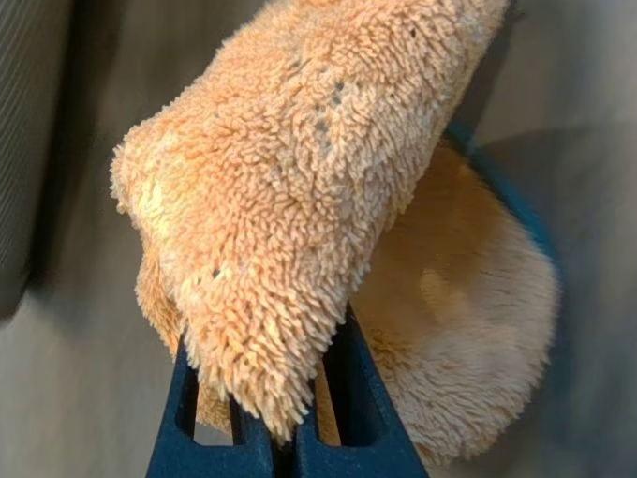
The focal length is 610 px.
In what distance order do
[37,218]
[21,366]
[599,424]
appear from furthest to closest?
[21,366] > [37,218] > [599,424]

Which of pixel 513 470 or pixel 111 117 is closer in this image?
pixel 513 470

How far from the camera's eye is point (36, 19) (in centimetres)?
20.6

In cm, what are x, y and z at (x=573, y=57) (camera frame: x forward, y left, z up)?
(14.8, -5.6, 4.0)

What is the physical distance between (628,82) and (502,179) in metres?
0.032

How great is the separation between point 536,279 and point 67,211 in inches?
8.55

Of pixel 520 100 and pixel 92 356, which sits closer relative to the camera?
pixel 520 100

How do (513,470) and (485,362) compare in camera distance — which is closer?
(485,362)

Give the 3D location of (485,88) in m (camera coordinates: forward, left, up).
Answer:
(0.162, -0.040, 0.037)

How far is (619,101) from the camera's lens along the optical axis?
0.146 meters

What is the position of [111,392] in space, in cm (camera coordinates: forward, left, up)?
(30.9, 11.2, -8.3)

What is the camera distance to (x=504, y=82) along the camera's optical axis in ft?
0.520

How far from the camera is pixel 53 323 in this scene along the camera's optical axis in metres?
0.323

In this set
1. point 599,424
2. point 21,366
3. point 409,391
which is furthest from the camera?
point 21,366

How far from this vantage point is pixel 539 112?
0.511 feet

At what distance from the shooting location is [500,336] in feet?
0.472

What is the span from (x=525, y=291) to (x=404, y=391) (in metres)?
0.037

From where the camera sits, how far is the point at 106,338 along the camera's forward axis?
0.295 meters

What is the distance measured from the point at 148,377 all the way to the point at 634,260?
0.214 metres

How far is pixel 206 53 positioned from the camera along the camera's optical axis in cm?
20.8

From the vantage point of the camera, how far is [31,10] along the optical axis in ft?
0.668
